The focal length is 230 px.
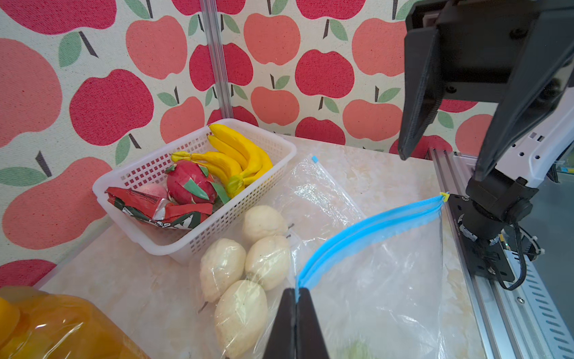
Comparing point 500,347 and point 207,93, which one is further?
point 207,93

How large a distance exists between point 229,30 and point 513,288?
91.2cm

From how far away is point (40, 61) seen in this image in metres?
0.393

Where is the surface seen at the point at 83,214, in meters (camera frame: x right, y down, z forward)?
(-0.425, 0.067, 0.497)

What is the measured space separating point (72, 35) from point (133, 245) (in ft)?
1.259

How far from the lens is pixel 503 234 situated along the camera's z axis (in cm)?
43.7

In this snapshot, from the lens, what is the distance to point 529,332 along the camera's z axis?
1.111 feet

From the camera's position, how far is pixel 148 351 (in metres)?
0.343

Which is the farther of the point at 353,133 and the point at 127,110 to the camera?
the point at 353,133

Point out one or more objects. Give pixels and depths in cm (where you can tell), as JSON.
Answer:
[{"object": "zip-top bag", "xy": [379, 288]}, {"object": "dragon fruit", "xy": [189, 187], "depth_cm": 47.4}, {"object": "red snack packet", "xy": [155, 210], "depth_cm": 36.6}]

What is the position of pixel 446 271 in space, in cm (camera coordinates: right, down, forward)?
(29.3, 15.7, 41.1)

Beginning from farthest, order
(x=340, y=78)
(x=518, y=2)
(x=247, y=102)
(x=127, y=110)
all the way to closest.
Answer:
1. (x=247, y=102)
2. (x=340, y=78)
3. (x=127, y=110)
4. (x=518, y=2)

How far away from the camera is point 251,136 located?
1.987 feet

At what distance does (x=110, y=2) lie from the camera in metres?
0.470

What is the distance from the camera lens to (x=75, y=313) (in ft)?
0.673

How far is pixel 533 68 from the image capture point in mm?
107

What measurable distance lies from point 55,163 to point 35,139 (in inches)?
1.96

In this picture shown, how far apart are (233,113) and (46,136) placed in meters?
0.560
